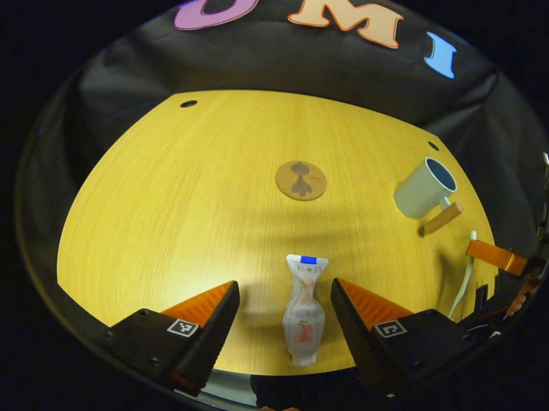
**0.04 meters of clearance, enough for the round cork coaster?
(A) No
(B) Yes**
(A) No

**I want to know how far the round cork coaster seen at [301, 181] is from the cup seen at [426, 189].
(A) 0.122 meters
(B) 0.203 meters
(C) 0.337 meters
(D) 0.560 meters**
(B) 0.203 meters

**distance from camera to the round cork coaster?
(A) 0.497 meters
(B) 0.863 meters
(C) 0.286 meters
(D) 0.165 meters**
(C) 0.286 meters

